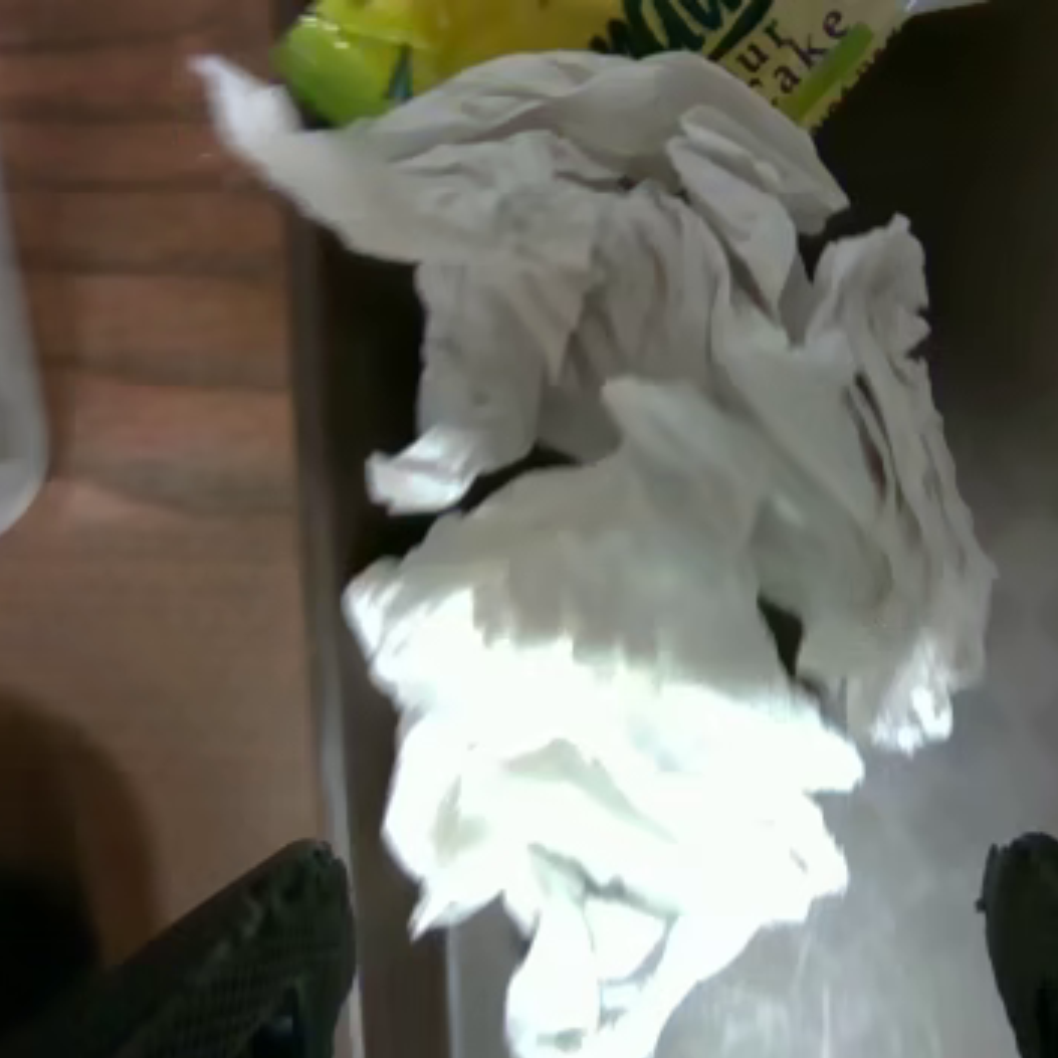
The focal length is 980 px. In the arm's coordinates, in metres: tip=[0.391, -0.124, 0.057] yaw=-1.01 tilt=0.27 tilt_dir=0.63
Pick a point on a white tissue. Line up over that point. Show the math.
White tissue: at (565, 679)
Where the gripper would land: (657, 769)
Error right in the picture ≈ -0.011 m
Error up in the picture ≈ 0.014 m
Picture right, in the arm's axes = (cos(yaw), sin(yaw)) = (cos(-1.01), sin(-1.01)) = (0.532, -0.847)
Picture up, in the arm's axes = (-sin(yaw), cos(yaw)) = (0.847, 0.532)
Move = error right · picture right + error up · picture up = -0.011 · (0.532, -0.847) + 0.014 · (0.847, 0.532) = (0.006, 0.017) m
New position = tip + move = (0.391, -0.124) + (0.006, 0.017) = (0.397, -0.107) m
Distance to move = √(0.006² + 0.017²) = 0.018 m
Lined up already (within 0.02 m)? 0.018 < 0.02, so yes
